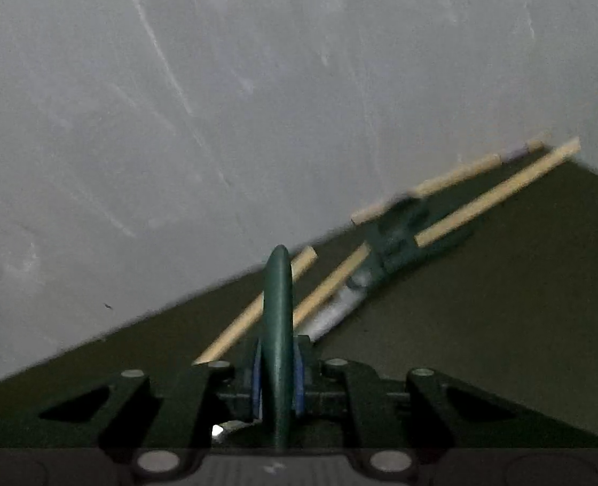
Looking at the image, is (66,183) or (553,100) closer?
(66,183)

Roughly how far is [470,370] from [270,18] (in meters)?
0.271

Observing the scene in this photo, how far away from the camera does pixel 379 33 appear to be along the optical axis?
28.1 cm

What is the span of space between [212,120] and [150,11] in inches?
3.86

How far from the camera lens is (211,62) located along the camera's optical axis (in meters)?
0.264

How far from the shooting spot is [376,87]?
30.2 cm

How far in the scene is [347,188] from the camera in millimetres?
341

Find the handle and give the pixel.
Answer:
(278, 307)

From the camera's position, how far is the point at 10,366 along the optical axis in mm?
346

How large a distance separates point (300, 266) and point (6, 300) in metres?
0.291

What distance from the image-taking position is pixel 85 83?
9.64 inches

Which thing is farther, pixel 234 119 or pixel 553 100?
pixel 553 100

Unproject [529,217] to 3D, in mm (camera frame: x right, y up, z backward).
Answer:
(191, 22, -288)

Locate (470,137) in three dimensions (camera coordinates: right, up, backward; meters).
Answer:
(0.164, 0.100, -0.344)

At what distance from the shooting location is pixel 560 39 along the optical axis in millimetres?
312

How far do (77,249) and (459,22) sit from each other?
38.9cm

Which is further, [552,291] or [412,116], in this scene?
[412,116]

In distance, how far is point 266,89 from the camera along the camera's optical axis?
0.931 feet
